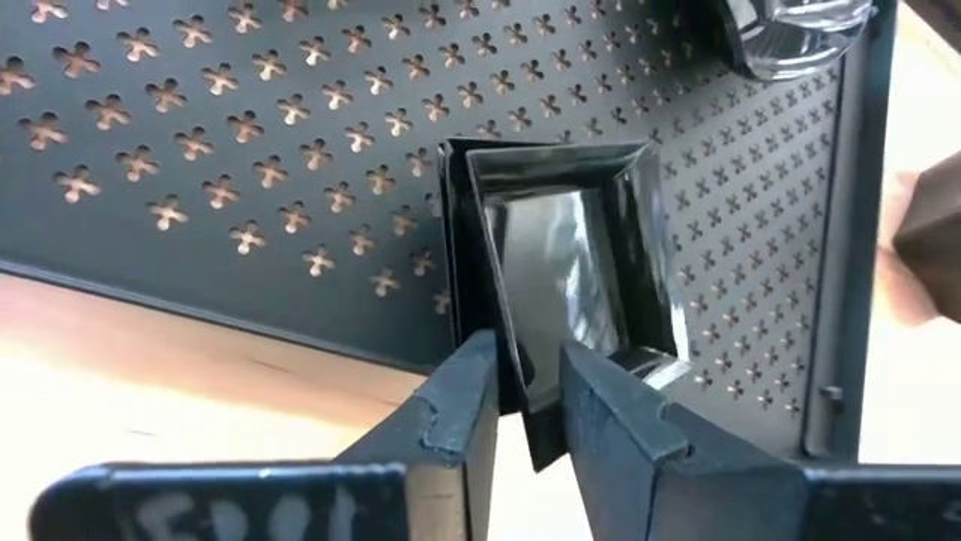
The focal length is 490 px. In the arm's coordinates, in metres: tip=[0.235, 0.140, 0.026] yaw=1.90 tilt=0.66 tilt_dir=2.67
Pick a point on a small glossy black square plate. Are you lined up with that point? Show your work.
Small glossy black square plate: at (578, 278)
Where the gripper would land if lowered vertically: (518, 358)
Error right in the image ≈ 0.020 m
Error up in the image ≈ 0.019 m
Image right, in the arm's axes = (cos(yaw), sin(yaw)) = (cos(1.90), sin(1.90)) = (-0.323, 0.946)
Image up, in the arm's axes = (-sin(yaw), cos(yaw)) = (-0.946, -0.323)
Move = error right · image right + error up · image up = 0.020 · (-0.323, 0.946) + 0.019 · (-0.946, -0.323) = (-0.024, 0.013) m
New position = tip + move = (0.235, 0.140) + (-0.024, 0.013) = (0.211, 0.153) m
Distance to move = √((-0.024)² + 0.013²) = 0.027 m
Lined up (within 0.02 m)? 0.027 ≥ 0.02, so no
